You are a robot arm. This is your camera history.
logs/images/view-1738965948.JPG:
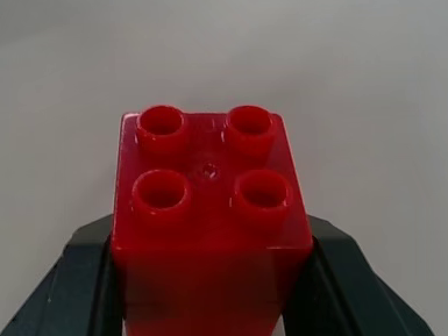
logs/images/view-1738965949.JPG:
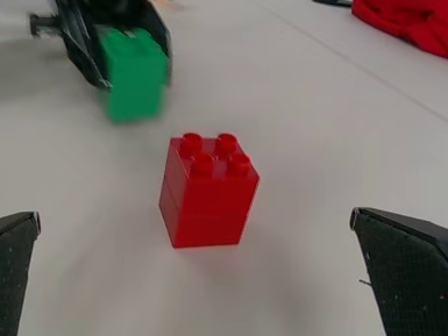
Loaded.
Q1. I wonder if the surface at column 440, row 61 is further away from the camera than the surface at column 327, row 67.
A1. Yes.

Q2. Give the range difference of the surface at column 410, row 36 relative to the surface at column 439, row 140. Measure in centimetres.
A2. Approx. 22.4 cm.

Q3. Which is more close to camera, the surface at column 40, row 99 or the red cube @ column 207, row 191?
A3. The red cube @ column 207, row 191.

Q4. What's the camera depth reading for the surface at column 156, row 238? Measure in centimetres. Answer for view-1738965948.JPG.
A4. Approx. 7.0 cm.

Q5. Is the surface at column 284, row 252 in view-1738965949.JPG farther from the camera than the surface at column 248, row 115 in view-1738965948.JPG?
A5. Yes.

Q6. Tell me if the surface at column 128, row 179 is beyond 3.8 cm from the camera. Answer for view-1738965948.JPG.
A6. Yes.

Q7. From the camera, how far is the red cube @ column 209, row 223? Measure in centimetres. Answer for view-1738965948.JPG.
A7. Approx. 7.3 cm.

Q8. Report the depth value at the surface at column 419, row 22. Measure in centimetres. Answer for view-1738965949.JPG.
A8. Approx. 57.0 cm.

